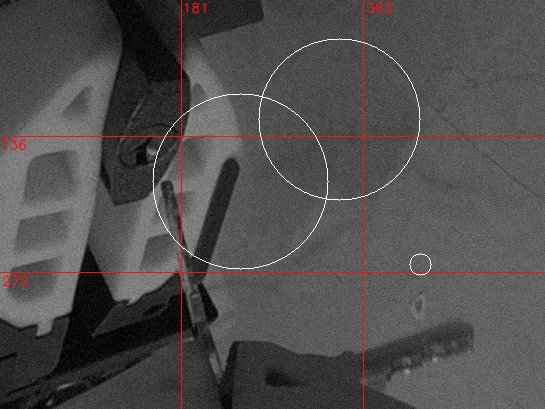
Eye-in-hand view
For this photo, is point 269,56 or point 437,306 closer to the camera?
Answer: point 437,306
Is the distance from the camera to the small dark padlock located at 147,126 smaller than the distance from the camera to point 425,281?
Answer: Yes.
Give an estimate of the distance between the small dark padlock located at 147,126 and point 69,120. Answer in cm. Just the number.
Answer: 1.3
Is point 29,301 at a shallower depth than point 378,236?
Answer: Yes.
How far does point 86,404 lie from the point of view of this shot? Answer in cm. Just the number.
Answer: 7.6
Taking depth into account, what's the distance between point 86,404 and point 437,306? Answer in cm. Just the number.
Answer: 12.0
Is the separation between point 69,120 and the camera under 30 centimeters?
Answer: Yes.
